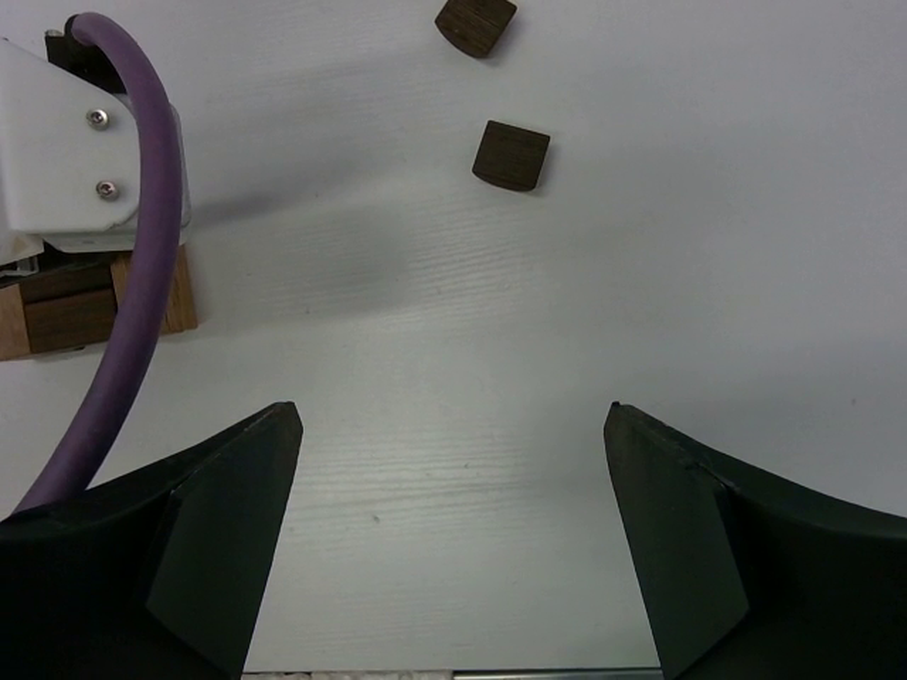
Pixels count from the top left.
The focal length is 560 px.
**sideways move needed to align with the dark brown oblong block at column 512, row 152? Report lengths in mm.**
33mm right.

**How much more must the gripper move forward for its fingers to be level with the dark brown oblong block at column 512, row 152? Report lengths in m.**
Approximately 0.187m.

